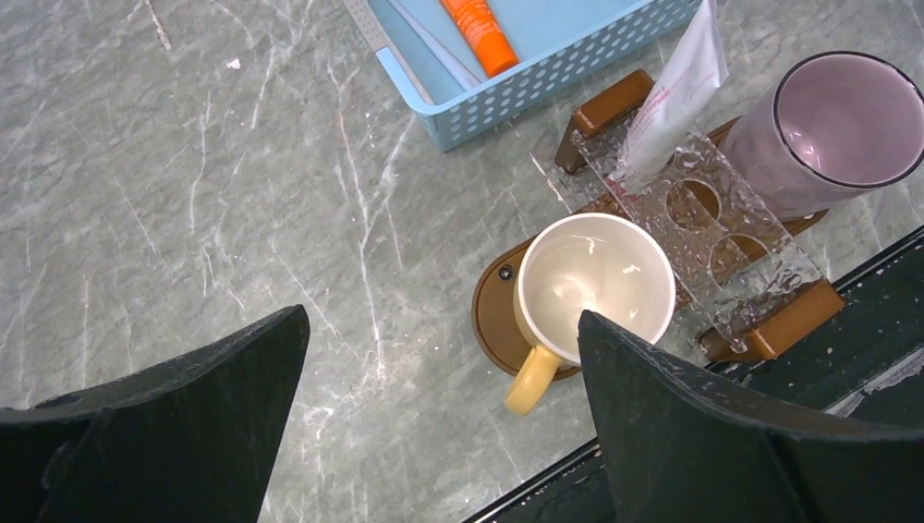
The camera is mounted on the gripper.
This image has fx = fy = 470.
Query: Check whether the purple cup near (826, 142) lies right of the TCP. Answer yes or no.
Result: Yes.
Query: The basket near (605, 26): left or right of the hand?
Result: right
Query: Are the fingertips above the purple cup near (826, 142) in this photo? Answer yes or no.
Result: No.
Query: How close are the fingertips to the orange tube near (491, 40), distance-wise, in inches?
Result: 12.3
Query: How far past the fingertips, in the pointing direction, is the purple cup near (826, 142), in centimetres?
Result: 20.5
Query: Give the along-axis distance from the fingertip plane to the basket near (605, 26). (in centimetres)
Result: 25.9
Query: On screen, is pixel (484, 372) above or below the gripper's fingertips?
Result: Below.
